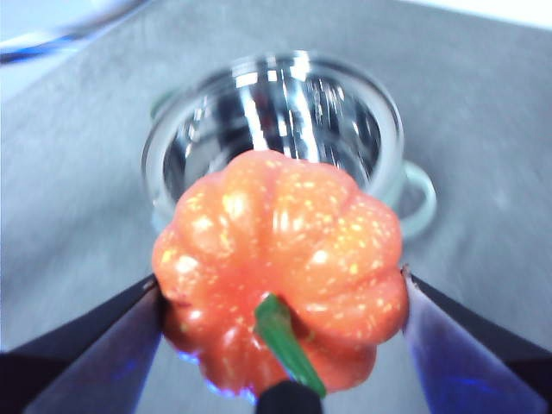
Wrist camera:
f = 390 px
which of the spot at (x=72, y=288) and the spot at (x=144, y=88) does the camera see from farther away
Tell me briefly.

The spot at (x=144, y=88) is more distant.

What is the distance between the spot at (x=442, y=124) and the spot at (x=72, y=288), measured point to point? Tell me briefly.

Around 49.8cm.

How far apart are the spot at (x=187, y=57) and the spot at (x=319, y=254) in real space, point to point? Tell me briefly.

~67.5cm

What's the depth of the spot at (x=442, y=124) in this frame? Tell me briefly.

Roughly 51.4cm from the viewpoint.

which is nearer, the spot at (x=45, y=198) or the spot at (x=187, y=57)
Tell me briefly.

The spot at (x=45, y=198) is nearer the lens.

